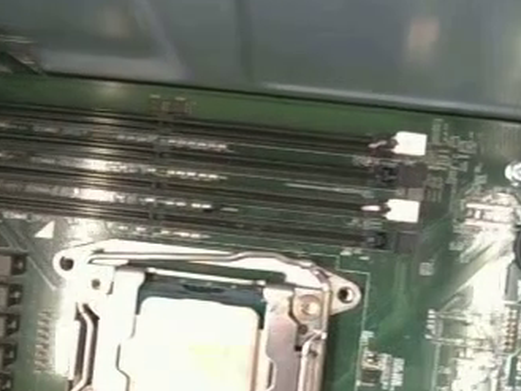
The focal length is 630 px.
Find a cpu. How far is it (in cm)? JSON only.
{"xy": [195, 352], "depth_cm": 20.5}
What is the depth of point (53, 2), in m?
0.146
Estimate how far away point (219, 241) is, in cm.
21.1
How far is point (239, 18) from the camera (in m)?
0.141
